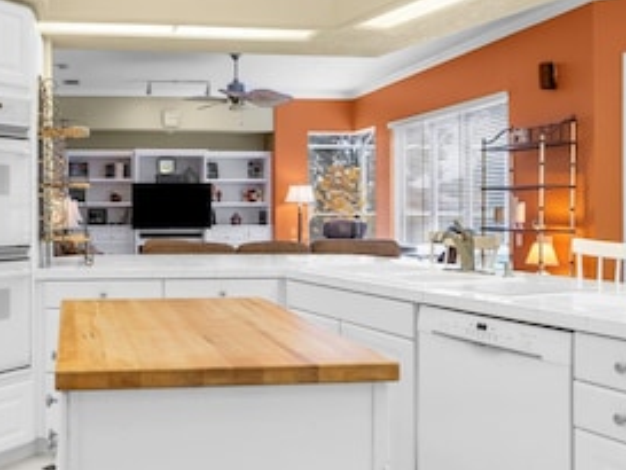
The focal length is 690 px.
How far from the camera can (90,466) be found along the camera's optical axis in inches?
47.8

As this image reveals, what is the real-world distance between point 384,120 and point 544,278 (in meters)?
6.40

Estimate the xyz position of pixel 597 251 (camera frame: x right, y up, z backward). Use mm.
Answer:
(1122, -72, -3210)

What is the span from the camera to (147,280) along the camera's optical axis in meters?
3.60

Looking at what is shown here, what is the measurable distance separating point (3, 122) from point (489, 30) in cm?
513

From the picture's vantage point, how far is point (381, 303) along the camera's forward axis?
290 cm

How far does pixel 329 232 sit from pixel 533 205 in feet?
12.9

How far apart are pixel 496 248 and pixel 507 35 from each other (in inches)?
161

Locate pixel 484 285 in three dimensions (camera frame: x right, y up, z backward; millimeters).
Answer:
(638, -203, -2948)

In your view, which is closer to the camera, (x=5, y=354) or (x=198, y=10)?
(x=5, y=354)

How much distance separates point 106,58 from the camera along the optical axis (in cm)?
730

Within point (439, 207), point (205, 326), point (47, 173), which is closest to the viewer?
point (205, 326)

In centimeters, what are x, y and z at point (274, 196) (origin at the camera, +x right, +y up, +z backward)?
(-63, 56, -1011)

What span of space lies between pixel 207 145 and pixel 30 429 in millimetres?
7313

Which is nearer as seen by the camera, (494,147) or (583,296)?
(583,296)

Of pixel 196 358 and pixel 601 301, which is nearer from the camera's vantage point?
pixel 196 358

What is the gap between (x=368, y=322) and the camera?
2987 mm

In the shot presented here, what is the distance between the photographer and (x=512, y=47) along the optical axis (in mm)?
6758

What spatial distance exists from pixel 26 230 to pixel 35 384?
0.78m

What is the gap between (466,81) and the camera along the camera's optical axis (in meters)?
7.50

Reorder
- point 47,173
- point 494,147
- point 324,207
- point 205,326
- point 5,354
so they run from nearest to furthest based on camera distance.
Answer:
point 205,326 → point 5,354 → point 47,173 → point 494,147 → point 324,207

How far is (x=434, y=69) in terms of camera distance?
8164mm

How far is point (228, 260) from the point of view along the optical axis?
4.38m
